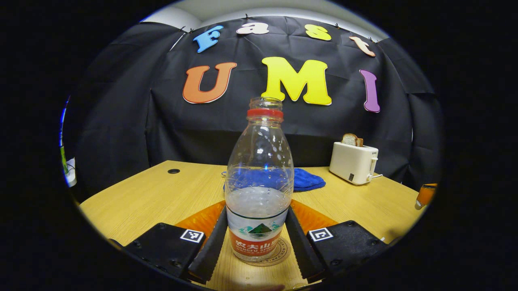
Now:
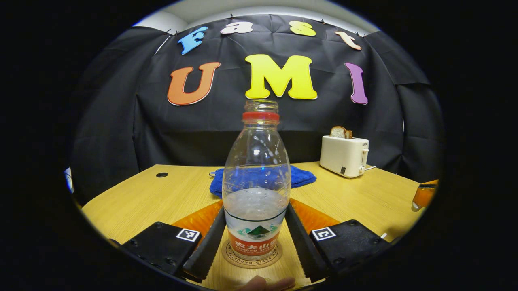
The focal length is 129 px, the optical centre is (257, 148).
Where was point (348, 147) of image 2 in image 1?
[358, 154]
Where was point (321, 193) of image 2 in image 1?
[329, 198]
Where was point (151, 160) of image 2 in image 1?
[162, 155]
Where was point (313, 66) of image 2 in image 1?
[328, 71]
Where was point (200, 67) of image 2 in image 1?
[217, 66]
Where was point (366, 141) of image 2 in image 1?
[376, 150]
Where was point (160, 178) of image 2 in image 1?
[171, 174]
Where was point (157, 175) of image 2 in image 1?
[168, 171]
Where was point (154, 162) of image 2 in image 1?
[165, 158]
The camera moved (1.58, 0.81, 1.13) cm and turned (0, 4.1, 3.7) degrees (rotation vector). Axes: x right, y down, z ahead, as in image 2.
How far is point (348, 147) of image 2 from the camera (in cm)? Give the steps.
Match in image 1: (358, 154)
Lens distortion: too large to triangulate
Depth by eye ~ 35.9 cm
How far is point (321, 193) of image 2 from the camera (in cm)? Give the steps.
Match in image 1: (329, 198)
Lens distortion: too large to triangulate
Depth by eye ~ 29.5 cm
